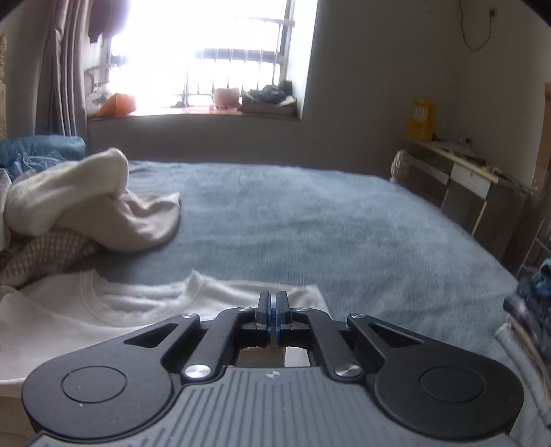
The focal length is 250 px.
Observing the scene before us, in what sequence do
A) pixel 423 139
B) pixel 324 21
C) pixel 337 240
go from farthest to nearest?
pixel 423 139
pixel 324 21
pixel 337 240

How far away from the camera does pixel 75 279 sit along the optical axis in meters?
0.289

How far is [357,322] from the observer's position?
0.276 ft

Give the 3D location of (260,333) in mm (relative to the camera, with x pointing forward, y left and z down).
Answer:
(91, 5, 36)

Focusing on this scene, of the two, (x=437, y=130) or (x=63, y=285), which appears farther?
(x=437, y=130)

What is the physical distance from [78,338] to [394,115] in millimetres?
1776

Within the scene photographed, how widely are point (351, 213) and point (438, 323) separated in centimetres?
35.4

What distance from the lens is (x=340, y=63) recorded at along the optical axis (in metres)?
1.239

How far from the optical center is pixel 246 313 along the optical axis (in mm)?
100

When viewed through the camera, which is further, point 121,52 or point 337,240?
point 121,52

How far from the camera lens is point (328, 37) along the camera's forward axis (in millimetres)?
1158

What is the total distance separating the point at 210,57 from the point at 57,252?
2.100m

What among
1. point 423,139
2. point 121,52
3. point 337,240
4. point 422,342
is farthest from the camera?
point 121,52

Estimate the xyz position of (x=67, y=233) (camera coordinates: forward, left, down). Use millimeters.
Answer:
(328, 342, -4)

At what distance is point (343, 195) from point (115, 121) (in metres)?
1.428

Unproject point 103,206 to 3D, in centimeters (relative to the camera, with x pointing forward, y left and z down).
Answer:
(36.3, 28.6, -5.0)

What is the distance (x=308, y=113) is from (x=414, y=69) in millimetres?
821

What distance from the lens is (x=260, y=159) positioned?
1.501m

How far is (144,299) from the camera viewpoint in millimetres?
303

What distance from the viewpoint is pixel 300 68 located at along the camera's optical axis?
1.428m

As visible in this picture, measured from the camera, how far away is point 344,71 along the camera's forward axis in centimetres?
126.6

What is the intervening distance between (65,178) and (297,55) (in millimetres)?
1779

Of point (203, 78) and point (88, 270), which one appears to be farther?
point (203, 78)
